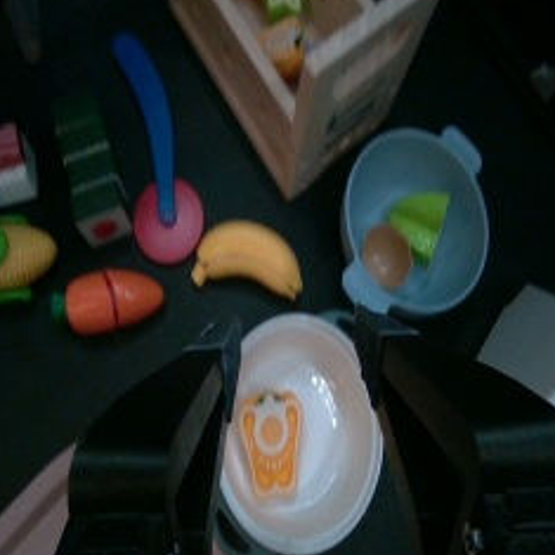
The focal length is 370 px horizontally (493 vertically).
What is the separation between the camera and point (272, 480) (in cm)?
25.6

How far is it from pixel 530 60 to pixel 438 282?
25.8cm

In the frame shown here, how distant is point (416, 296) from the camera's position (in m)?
0.30

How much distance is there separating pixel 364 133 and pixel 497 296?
0.543 feet

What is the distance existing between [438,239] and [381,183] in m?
0.07

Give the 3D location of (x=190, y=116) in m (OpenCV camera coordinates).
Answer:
(-0.083, -0.114, 0.351)

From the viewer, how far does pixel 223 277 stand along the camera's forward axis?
0.31 metres

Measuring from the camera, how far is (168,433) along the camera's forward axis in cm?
7.9

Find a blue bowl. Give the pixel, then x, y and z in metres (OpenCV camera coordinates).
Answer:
(456, 251), at (0.149, -0.016, 0.307)

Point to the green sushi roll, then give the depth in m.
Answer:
(83, 149), 0.278 m

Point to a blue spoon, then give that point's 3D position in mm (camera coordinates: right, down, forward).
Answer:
(159, 119), at (-108, -109, 340)

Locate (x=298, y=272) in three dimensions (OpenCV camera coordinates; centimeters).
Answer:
(1.7, -0.3, 29.1)

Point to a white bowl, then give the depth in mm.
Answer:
(331,438), 279 mm

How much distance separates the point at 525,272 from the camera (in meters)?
0.34

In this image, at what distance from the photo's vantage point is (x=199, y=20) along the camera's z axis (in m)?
0.35

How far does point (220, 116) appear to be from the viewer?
0.35 metres

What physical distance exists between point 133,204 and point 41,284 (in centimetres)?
8.6

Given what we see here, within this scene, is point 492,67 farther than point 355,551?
Yes

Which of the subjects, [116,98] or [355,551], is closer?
[355,551]

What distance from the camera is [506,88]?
40.0cm
